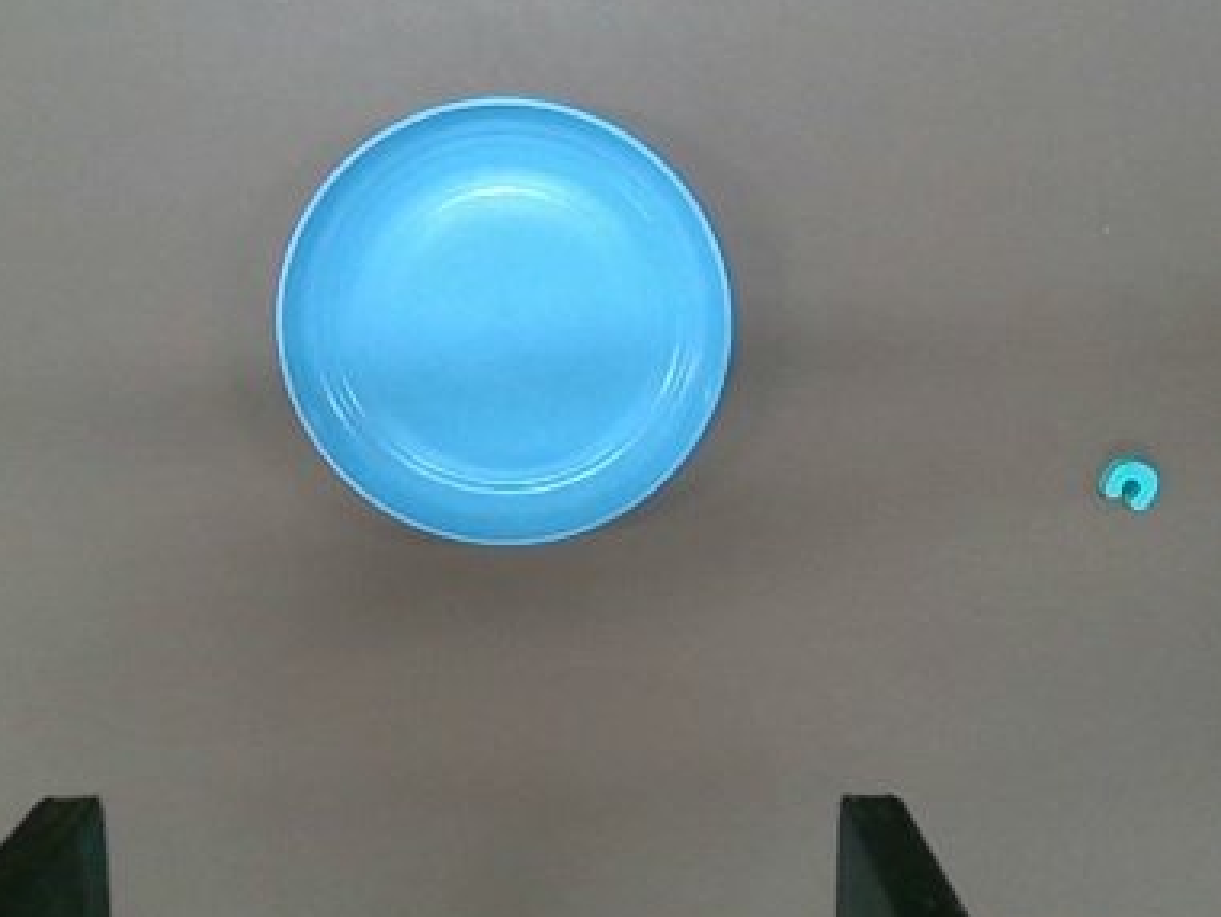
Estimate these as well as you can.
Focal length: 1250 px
### In the real world, how wide is the blue plate in inches? No need to be exact.
8

